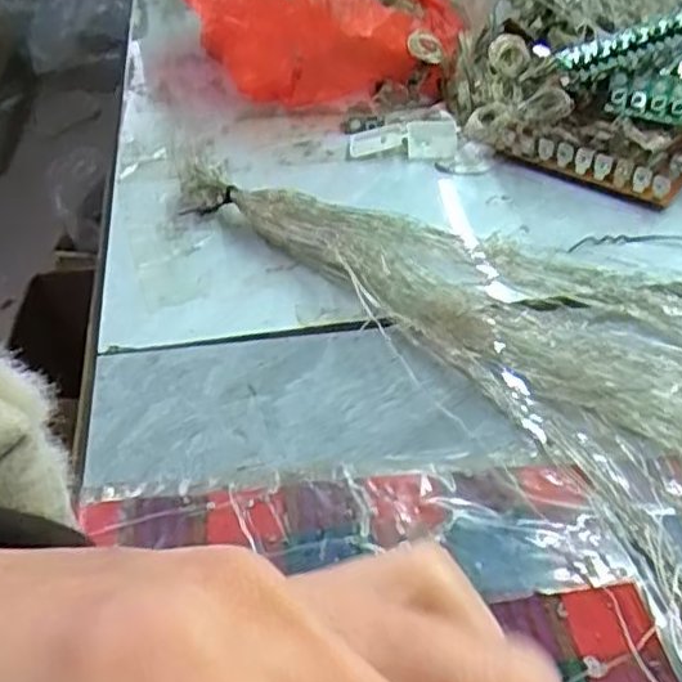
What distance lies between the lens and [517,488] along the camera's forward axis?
25.2 cm

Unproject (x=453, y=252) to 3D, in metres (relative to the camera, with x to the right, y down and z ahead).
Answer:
(0.046, -0.036, 0.322)

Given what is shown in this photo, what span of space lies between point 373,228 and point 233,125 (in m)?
0.141

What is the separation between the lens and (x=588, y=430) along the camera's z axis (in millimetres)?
265

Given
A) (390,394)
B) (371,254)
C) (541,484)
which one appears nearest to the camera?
(541,484)

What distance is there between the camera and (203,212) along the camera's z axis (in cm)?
35.9

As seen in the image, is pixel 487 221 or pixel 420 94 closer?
pixel 487 221

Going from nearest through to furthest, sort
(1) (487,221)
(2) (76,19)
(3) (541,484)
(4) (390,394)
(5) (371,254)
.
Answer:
(3) (541,484), (4) (390,394), (5) (371,254), (1) (487,221), (2) (76,19)

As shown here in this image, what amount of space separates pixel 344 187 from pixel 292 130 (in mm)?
55

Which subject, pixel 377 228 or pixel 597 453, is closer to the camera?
pixel 597 453

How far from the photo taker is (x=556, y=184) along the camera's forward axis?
1.224 ft

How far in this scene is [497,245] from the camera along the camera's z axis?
333 millimetres

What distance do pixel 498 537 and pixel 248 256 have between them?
16.7 cm

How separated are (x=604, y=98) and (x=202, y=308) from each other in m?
0.210

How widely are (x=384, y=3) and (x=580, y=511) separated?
288 millimetres

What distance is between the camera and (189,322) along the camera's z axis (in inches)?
12.21

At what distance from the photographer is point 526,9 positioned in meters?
0.458

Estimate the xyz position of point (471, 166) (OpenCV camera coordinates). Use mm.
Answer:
(65, -87, 388)

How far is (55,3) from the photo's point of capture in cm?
196.3

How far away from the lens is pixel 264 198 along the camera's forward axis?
347mm

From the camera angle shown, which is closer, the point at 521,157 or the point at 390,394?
the point at 390,394

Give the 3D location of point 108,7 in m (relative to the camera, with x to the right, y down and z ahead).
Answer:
(-0.602, -0.865, 1.997)

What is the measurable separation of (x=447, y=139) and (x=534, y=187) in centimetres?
5.1
